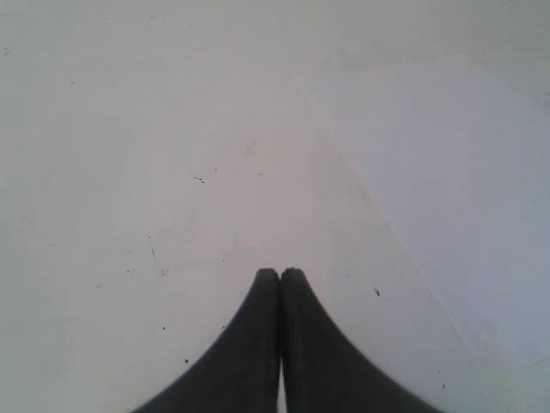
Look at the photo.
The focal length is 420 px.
Prompt: Depth-wise, the spot at (53, 93) or the spot at (198, 338): which comes first?
Response: the spot at (198, 338)

Prompt: If I'm looking through this camera, how far away is the spot at (150, 333)?
Response: about 9.0 inches

Prompt: Report the point-to-point distance between the spot at (47, 233) and the spot at (461, 286).
Response: about 10.2 inches

Prompt: Camera distance of the spot at (385, 390)?
Response: about 2.6 inches

Prompt: Please tell me the depth of the spot at (461, 286) as seen from the camera.
Response: about 10.3 inches

